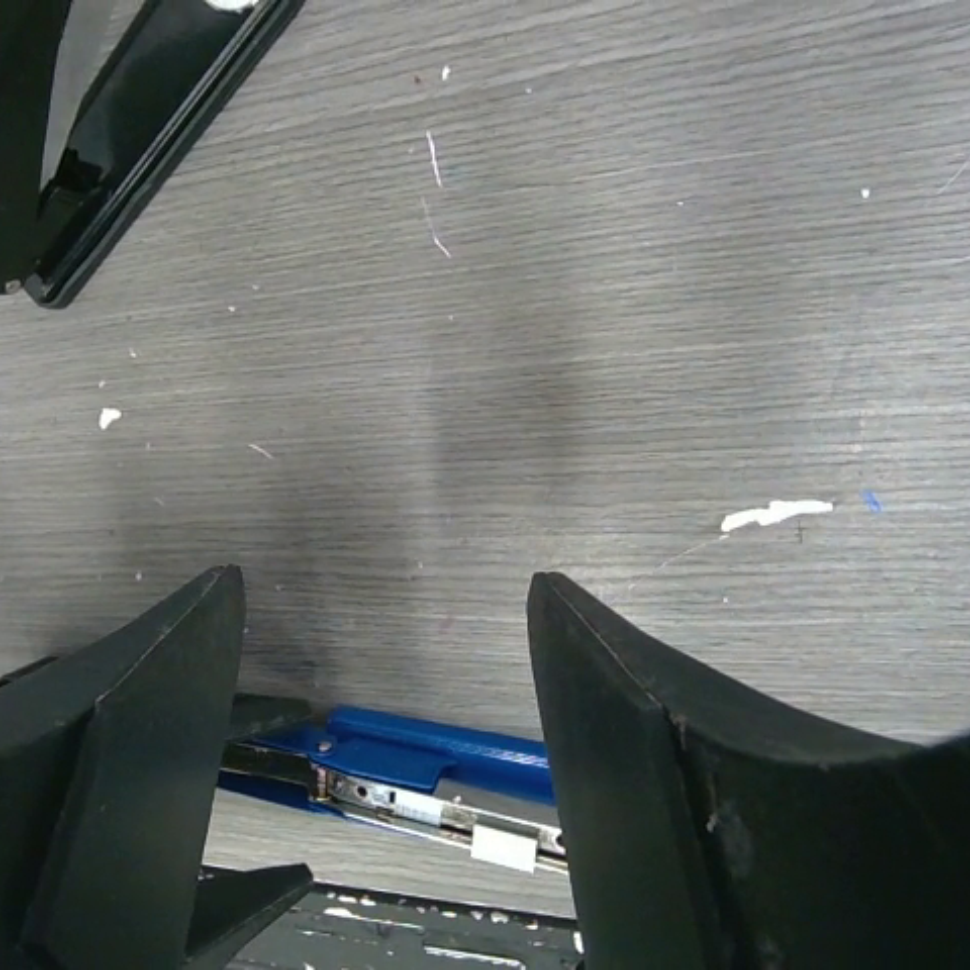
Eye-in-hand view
Is the black stapler less than 0.08 metres away from the gripper tips or not?
(a) No
(b) Yes
Answer: (a)
